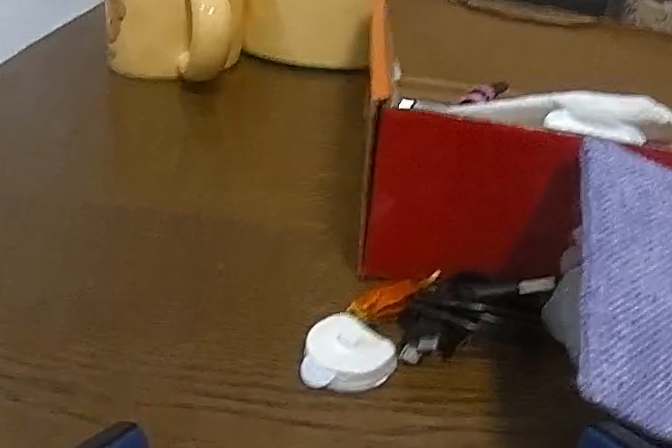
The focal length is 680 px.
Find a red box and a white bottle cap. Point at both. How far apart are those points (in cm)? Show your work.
Red box: at (457, 193), depth ≈ 23.2 cm
White bottle cap: at (346, 357), depth ≈ 20.6 cm
Offset across the image ≈ 6.5 cm
Depth offset = 23.2 - 20.6 = 2.6 cm
Total distance = √(offset across the image² + depth offset²) = √(6.5² + 2.6²) = 7.0 cm
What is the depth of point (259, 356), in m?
0.216
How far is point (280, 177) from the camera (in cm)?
31.9
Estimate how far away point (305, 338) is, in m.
0.226
